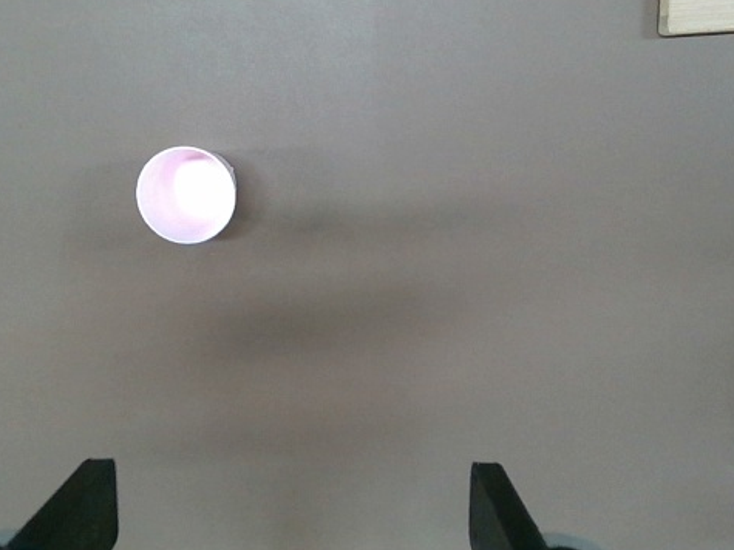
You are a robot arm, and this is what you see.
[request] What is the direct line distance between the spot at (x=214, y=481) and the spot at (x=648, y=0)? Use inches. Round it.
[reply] Around 24 inches
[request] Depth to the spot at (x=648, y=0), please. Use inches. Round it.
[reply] Around 21 inches
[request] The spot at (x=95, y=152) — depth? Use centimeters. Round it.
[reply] Around 52 centimeters
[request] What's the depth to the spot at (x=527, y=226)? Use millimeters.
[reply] Around 573 millimeters
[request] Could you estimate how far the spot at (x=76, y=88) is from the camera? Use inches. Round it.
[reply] Around 20 inches
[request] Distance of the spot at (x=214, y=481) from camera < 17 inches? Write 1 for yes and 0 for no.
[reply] 0
